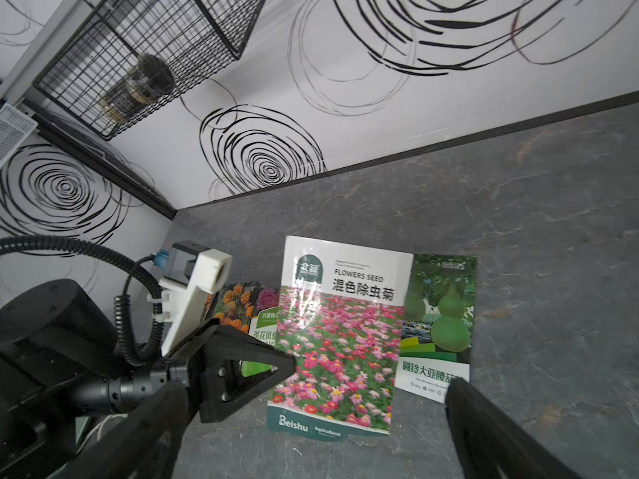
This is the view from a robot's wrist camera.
Please determine whether the green-gourd packet at (441, 315) is closer to the camera than the surface at (199, 334).
no
camera to the surface at (252, 282) distance pls
roughly 54.2 centimetres
Which one's nearer, the surface at (411, 355) or the surface at (540, 434)?
the surface at (540, 434)
So how far away from us is the surface at (195, 344) in this picture?
roughly 23.2 centimetres
What's the camera's distance to the surface at (380, 150)?
roughly 55.4 centimetres
